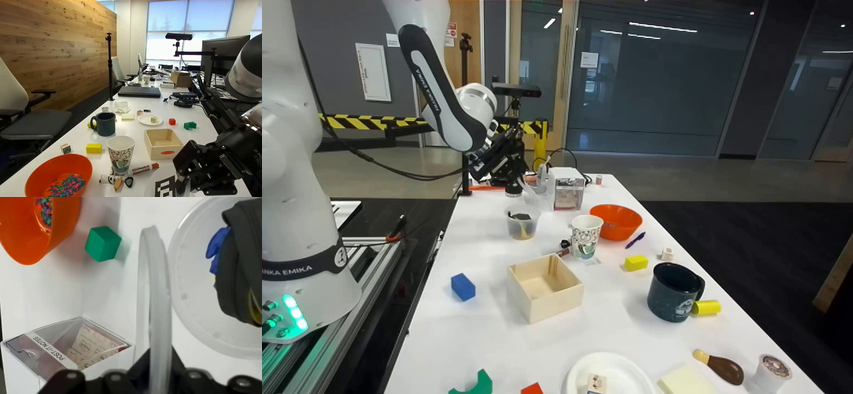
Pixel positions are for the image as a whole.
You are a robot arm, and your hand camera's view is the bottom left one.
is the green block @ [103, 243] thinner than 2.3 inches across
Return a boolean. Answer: True
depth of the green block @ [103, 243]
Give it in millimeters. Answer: 346 millimeters.
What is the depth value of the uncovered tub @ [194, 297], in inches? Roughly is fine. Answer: 9 inches.
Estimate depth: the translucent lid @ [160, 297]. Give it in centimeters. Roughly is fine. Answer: 13 centimeters.
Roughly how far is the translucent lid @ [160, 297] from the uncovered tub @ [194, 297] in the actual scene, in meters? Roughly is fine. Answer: 0.11 meters.
